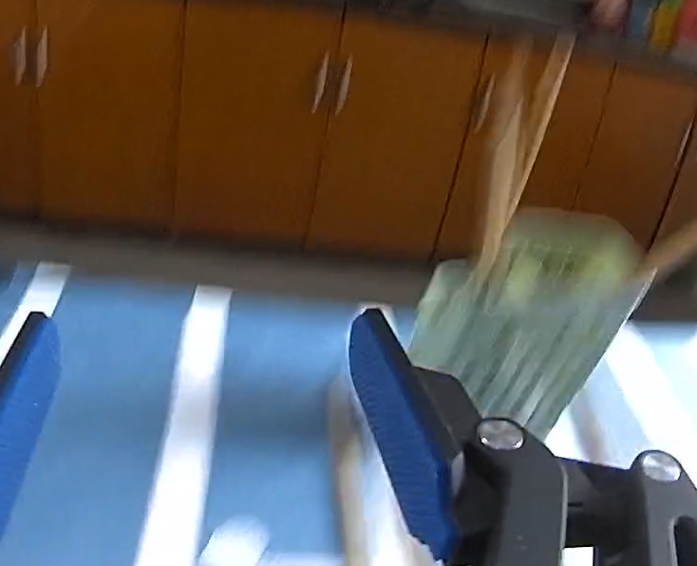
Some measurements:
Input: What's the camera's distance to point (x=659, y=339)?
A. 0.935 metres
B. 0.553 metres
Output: B
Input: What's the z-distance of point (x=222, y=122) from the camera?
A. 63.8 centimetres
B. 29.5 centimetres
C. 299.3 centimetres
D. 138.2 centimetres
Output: D
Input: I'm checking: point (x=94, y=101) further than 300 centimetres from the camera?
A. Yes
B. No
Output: B
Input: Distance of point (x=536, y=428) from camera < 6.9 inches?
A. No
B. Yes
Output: A
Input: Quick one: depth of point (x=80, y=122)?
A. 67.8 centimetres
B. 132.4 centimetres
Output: B
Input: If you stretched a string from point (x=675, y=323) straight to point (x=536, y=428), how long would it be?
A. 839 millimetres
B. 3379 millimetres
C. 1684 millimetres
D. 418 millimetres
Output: C
